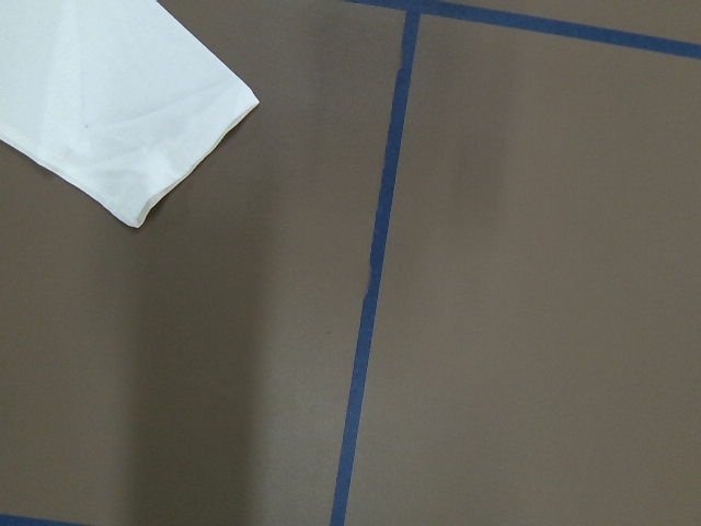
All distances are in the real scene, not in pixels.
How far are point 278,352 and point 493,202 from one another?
18.4 centimetres

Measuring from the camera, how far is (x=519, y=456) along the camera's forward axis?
36.3 centimetres

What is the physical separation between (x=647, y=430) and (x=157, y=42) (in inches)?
17.30

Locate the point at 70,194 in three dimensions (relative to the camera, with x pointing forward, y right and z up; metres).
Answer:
(0.345, -0.192, 0.046)

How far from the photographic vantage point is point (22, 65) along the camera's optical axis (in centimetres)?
34.0

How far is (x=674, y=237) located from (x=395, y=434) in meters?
0.243

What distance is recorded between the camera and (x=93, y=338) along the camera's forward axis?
35.0 cm

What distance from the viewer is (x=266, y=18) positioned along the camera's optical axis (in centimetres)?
34.4

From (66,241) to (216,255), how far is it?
4.03 inches

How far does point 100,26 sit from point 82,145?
8.0 cm

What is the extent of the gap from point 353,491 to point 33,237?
0.284m

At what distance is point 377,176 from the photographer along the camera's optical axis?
0.351 meters

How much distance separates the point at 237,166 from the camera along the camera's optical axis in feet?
1.142

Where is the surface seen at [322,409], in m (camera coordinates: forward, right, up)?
(0.357, -0.021, -0.104)

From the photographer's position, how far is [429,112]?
1.150ft

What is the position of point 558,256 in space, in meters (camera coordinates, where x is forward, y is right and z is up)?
(0.358, 0.146, 0.003)

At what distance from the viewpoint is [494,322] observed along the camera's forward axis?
0.359 meters

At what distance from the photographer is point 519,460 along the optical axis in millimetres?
363
